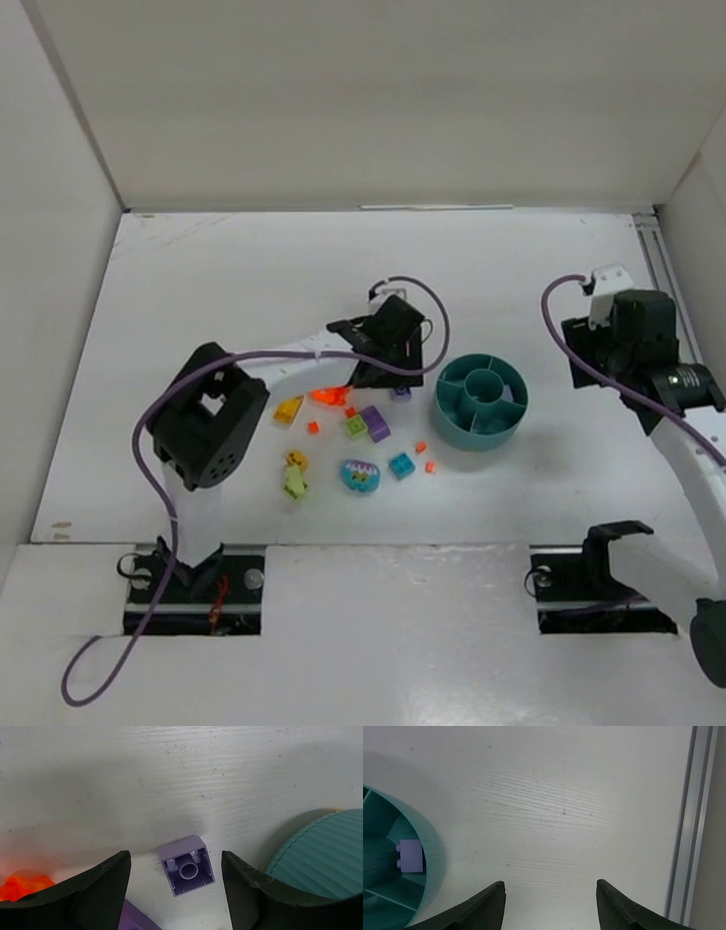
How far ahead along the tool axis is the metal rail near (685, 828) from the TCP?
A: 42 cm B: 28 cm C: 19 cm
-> C
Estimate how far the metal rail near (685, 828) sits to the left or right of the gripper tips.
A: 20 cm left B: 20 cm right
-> B
